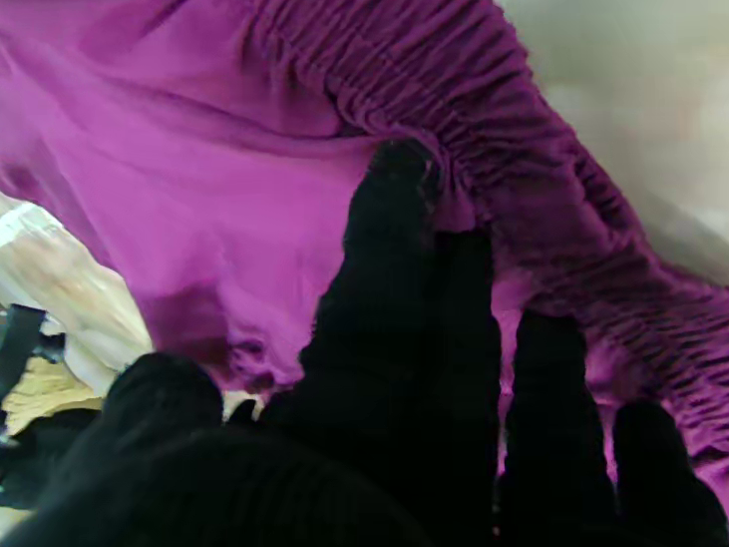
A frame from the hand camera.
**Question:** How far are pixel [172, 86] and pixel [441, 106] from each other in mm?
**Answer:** 77 millimeters

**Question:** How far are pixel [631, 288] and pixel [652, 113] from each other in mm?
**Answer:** 38 millimeters

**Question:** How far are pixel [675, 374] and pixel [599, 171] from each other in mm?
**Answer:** 54 millimeters

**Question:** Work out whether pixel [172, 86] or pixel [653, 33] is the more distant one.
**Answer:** pixel [172, 86]

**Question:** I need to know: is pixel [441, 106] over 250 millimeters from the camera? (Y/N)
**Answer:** N

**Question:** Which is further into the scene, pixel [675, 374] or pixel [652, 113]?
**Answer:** pixel [675, 374]

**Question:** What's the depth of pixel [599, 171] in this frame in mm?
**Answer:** 111 millimeters

